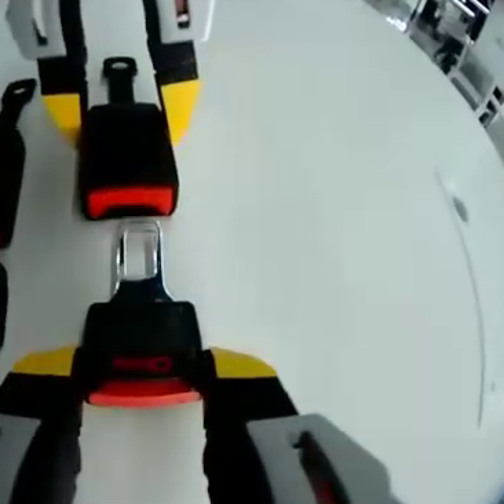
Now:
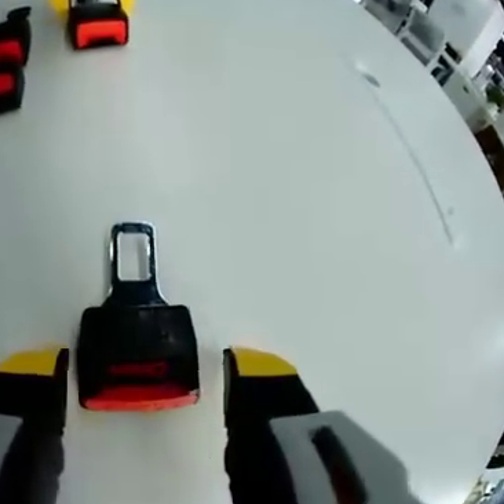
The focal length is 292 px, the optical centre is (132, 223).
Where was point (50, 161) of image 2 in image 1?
hidden
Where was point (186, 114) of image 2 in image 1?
hidden
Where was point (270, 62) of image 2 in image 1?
[368, 224]
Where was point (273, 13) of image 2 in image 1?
[364, 98]
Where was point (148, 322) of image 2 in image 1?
moved
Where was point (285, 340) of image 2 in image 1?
out of view
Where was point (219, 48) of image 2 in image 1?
[309, 205]
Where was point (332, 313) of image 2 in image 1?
out of view
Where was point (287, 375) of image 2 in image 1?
on the gripper
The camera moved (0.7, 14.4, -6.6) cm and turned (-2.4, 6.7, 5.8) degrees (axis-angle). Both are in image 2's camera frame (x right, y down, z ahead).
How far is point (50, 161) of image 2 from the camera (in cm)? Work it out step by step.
In image 1: hidden, so can't triangulate
Estimated depth ≈ 17.1 cm
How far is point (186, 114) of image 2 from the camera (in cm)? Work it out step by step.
In image 1: hidden, so can't triangulate
Estimated depth ≈ 19.5 cm
